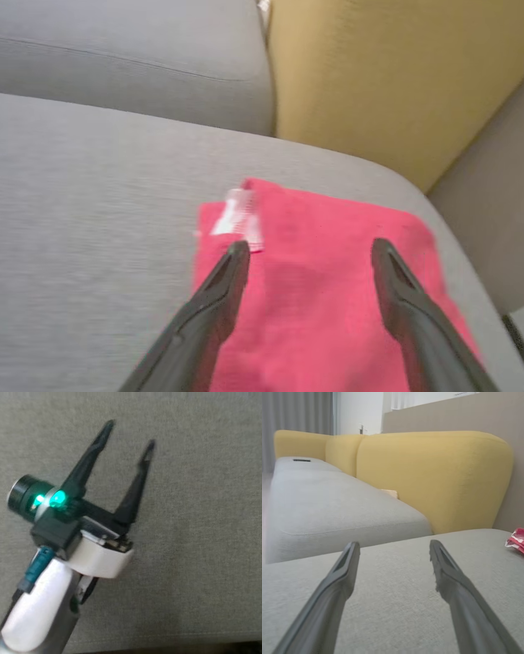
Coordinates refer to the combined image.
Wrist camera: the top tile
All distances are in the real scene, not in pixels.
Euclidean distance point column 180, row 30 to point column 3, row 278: 456 millimetres
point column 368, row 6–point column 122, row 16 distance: 344 millimetres
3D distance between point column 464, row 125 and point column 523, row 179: 119 millimetres
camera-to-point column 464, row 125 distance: 443 millimetres
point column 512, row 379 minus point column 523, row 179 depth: -184 millimetres
